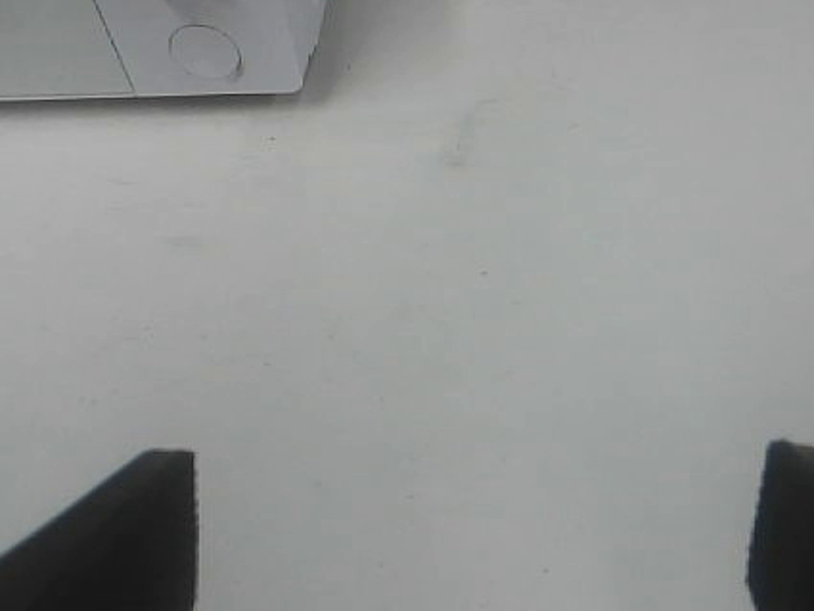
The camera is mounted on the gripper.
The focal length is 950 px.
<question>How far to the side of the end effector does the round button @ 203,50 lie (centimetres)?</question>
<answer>left 13</answer>
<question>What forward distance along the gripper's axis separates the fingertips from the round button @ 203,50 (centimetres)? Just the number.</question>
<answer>40</answer>
